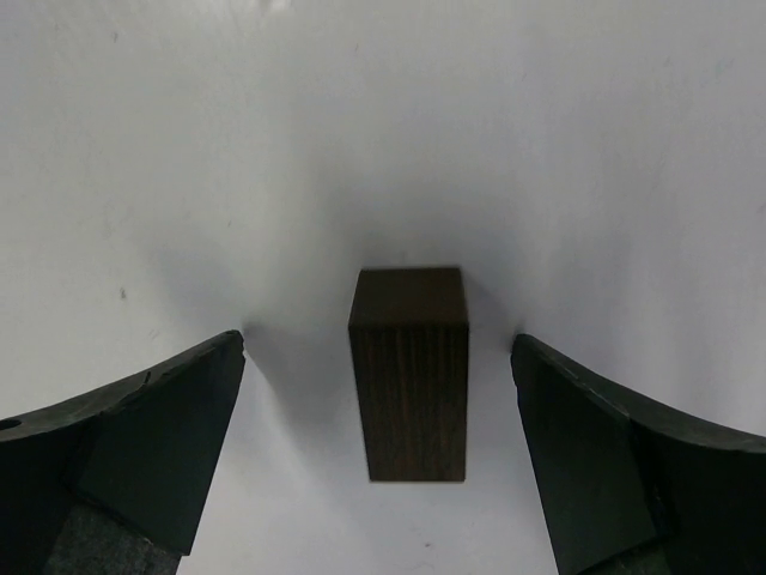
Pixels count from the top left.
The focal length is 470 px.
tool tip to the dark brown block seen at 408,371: 0.03 m.
